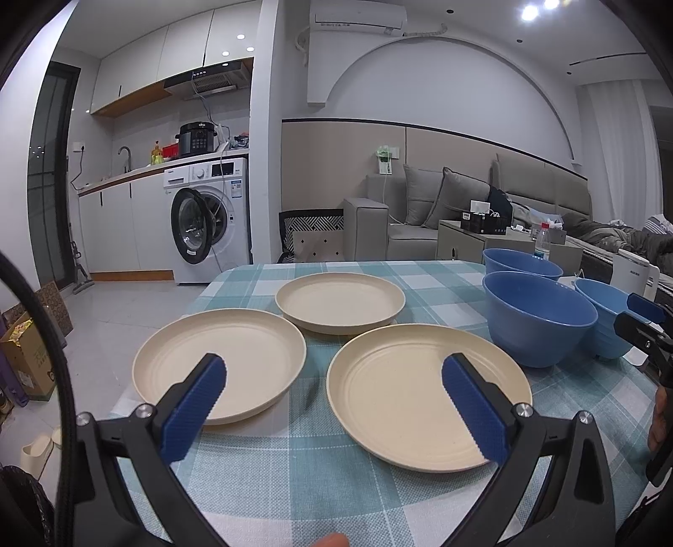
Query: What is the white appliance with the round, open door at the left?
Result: A washing machine
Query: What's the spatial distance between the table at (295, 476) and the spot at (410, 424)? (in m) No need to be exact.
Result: I'd say 0.10 m.
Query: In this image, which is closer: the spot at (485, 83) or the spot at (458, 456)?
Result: I'd say the spot at (458, 456).
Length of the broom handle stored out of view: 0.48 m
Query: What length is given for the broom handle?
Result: 0.48 m
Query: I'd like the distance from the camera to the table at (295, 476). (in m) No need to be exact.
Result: The camera is 0.15 m from the table at (295, 476).
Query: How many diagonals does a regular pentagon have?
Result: A regular pentagon has five diagonals.
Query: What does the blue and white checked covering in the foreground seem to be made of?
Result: It seems to be made of woven fabric.
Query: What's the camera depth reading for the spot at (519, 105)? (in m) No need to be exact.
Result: Approximately 1.75 m.
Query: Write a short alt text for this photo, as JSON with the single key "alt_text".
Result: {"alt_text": "Three beige plates and several blue bowls on a checked tablecloth, with a kitchen area and a sofa behind"}
